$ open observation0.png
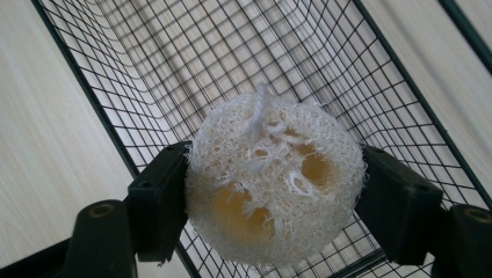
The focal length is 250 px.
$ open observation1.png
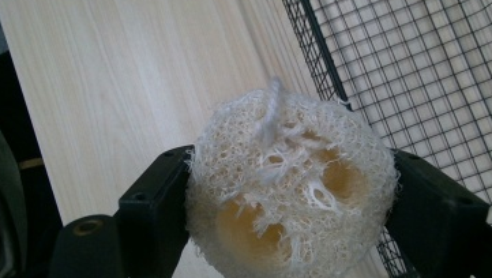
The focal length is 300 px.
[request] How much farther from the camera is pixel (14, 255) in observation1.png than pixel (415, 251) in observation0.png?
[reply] 268 millimeters
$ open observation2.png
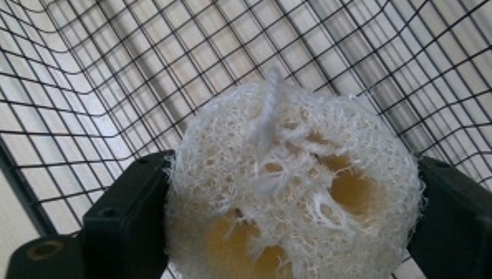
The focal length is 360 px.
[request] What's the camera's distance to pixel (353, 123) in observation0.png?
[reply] about 197 millimeters
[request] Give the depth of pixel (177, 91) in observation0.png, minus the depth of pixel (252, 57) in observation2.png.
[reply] 33 millimeters
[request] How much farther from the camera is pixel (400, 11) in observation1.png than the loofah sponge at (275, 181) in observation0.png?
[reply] 166 millimeters
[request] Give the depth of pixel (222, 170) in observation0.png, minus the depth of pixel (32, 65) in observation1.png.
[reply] -203 millimeters
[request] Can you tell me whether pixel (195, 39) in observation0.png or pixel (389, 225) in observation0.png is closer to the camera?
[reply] pixel (389, 225) in observation0.png
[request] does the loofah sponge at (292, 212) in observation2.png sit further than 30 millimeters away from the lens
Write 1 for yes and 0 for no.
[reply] 1
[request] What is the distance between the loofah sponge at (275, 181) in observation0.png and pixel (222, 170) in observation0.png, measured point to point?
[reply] about 15 millimeters
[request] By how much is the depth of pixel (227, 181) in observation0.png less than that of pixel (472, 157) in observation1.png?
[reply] 151 millimeters
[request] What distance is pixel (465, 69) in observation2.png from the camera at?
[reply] about 166 millimeters
